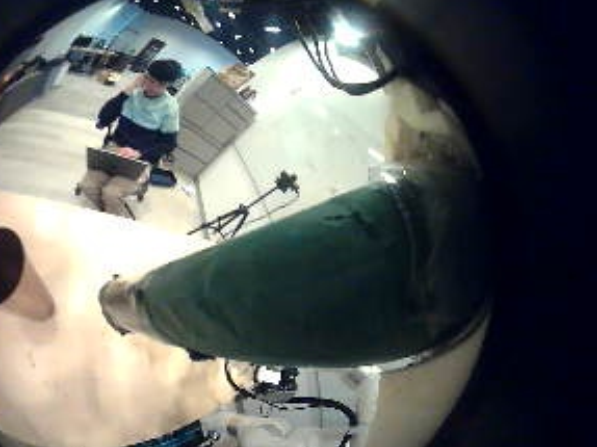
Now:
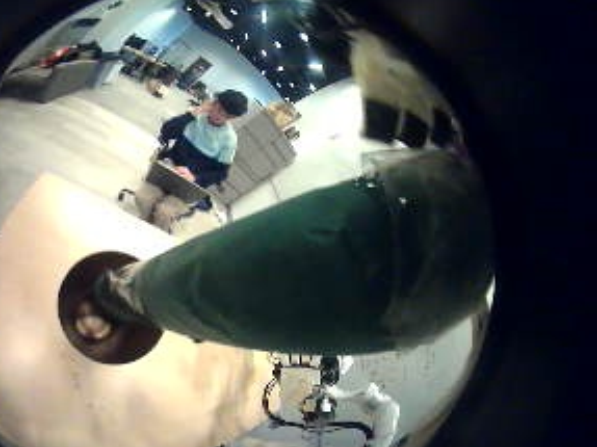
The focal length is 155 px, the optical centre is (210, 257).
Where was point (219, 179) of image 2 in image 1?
[169, 150]
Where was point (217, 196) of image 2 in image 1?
[180, 170]
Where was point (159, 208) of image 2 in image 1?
[105, 192]
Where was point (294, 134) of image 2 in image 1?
[250, 93]
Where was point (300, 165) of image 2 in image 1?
[263, 124]
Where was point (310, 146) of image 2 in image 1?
[272, 104]
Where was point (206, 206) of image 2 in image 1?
[171, 183]
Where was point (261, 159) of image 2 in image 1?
[219, 124]
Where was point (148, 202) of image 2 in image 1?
[93, 189]
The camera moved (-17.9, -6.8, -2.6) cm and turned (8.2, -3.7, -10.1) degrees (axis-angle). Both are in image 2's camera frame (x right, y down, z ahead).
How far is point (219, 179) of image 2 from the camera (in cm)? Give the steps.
In image 1: (169, 150)
Lens distortion: too large to triangulate
Depth by eye ≈ 108.6 cm
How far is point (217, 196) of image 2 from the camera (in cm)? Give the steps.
In image 1: (180, 170)
Lens distortion: too large to triangulate
Depth by eye ≈ 240.1 cm
